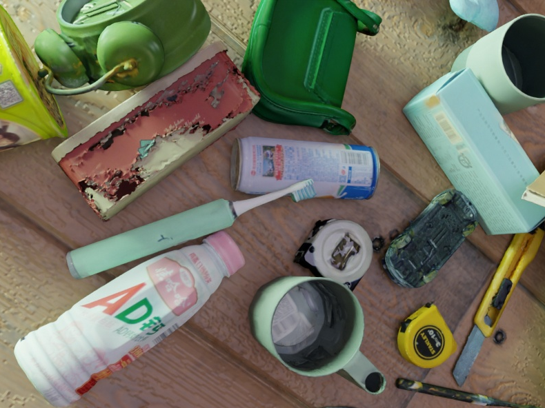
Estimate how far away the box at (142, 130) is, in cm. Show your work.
Edge pixels: (77, 188), (238, 70)
Real size across the line of sight ≈ 17.1 cm
Size in pixels = √((238 - 77)² + (188 - 70)²) = 200 px
Focal length ≈ 630 px
Depth = focal length × real size / size in pixels = 630 × 17.1 / 200 = 53.9 cm
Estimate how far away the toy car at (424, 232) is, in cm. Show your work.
Edge pixels: (392, 280), (470, 201)
Real size across the line of sight ≈ 11.5 cm
Size in pixels = √((470 - 392)² + (280 - 201)²) = 111 px
Depth = focal length × real size / size in pixels = 630 × 11.5 / 111 = 65.3 cm
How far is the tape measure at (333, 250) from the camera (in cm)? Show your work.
Edge pixels: (310, 232), (368, 269)
Real size across the line of sight ≈ 6.7 cm
Size in pixels = √((368 - 310)² + (269 - 232)²) = 69 px
Depth = focal length × real size / size in pixels = 630 × 6.7 / 69 = 61.2 cm
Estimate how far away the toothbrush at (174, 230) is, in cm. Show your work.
Edge pixels: (69, 268), (312, 181)
Real size across the line of sight ≈ 22.8 cm
Size in pixels = √((312 - 69)² + (268 - 181)²) = 258 px
Depth = focal length × real size / size in pixels = 630 × 22.8 / 258 = 55.7 cm
